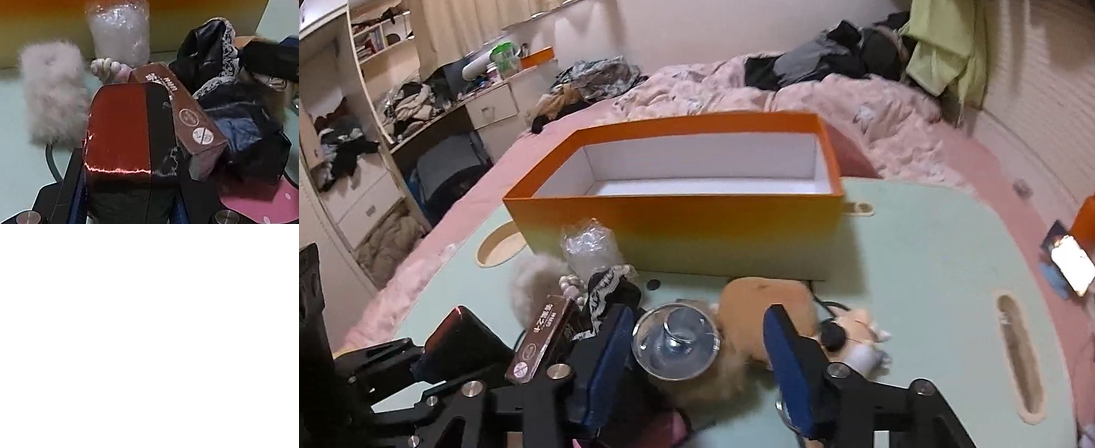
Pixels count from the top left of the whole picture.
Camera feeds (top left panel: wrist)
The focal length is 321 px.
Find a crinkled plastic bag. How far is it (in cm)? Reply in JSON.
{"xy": [119, 29], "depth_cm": 17.9}
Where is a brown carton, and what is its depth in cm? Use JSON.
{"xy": [187, 117], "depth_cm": 13.6}
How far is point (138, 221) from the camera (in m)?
0.098
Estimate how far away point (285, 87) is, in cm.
18.1
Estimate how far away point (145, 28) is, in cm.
18.9
